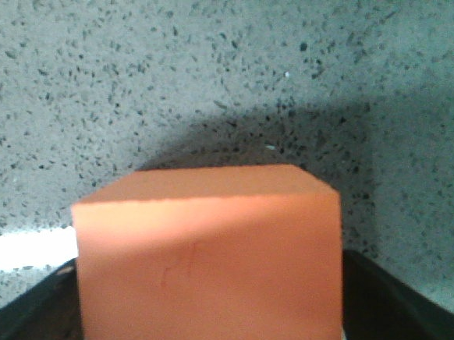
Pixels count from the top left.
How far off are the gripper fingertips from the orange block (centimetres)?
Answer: ~3.1 cm.
